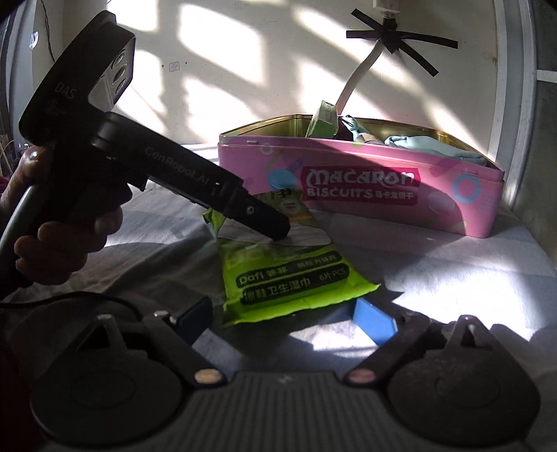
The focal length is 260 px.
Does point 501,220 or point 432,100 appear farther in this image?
point 432,100

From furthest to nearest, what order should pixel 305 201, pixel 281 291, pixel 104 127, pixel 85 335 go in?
1. pixel 305 201
2. pixel 281 291
3. pixel 104 127
4. pixel 85 335

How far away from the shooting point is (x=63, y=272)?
4.82 inches

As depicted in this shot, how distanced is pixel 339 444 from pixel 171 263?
18.4 cm

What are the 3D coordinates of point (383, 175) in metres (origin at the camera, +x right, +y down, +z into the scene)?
(0.086, -0.056, 0.210)

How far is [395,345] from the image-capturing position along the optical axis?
69mm

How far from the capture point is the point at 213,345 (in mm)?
131

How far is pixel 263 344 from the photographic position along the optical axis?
5.17 inches

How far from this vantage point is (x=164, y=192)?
0.31 m

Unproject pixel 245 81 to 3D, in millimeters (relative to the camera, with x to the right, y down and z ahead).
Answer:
(-87, -351, 495)

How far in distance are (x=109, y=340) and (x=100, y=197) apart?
10.2 cm

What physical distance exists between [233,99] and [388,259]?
1.699ft

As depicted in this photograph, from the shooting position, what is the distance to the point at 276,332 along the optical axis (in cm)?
13.7

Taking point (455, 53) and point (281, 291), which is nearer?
point (281, 291)

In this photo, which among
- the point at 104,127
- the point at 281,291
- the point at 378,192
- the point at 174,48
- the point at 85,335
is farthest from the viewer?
the point at 174,48

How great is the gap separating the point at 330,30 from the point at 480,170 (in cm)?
42.4

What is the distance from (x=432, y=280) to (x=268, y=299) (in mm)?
117

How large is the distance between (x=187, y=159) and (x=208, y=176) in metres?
0.01

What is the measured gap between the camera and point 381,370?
0.06 m

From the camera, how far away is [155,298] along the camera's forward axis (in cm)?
15.9

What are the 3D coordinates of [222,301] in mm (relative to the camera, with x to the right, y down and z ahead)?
(-40, 39, 159)

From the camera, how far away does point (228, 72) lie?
19.22 inches

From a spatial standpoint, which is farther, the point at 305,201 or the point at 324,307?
the point at 305,201
